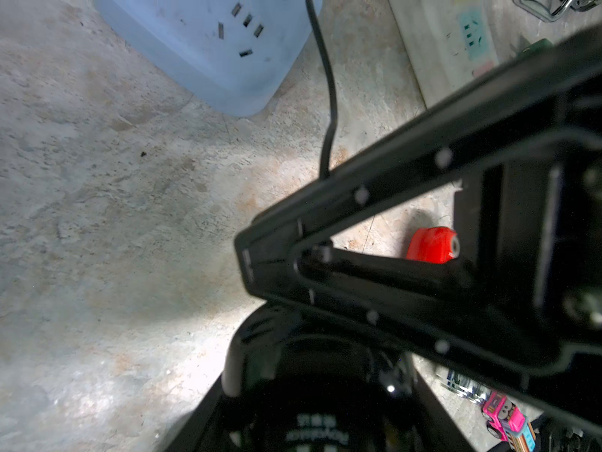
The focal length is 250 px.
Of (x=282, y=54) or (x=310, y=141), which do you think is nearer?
(x=282, y=54)

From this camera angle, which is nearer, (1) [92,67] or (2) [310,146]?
(1) [92,67]

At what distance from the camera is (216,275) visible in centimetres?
15.1

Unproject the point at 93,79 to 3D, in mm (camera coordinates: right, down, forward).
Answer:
(-99, -66, 130)

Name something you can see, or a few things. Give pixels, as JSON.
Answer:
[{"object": "black electric shaver", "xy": [314, 407]}]

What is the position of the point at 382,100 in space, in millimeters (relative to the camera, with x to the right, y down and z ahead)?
(67, -96, 204)

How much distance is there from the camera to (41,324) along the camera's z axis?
12.1 centimetres

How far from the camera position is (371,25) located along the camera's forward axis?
201mm

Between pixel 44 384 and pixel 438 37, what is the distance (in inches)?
12.25

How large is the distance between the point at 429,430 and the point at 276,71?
0.498 ft

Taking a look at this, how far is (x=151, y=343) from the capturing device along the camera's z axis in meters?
0.138

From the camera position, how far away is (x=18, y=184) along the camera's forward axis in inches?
4.71

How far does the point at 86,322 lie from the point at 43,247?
0.122 ft

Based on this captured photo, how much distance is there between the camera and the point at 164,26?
118mm

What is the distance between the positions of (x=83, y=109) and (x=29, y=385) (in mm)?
120

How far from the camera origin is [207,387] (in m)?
0.149

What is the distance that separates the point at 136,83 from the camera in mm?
137
